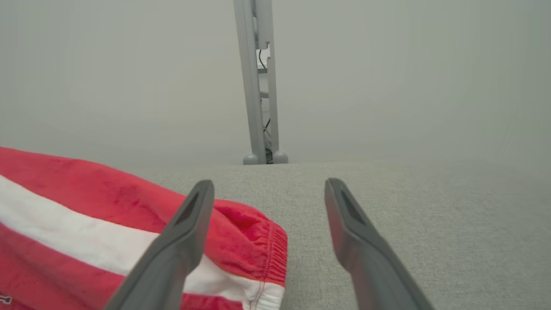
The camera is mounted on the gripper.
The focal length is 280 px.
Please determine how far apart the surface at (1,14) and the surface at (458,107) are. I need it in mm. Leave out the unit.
1022
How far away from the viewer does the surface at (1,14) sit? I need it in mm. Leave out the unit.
533
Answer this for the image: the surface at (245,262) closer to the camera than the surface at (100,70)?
yes
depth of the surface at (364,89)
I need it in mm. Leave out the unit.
621
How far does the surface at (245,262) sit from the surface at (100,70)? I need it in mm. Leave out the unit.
628
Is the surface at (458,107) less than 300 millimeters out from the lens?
no
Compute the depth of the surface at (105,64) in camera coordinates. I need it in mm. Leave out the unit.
591
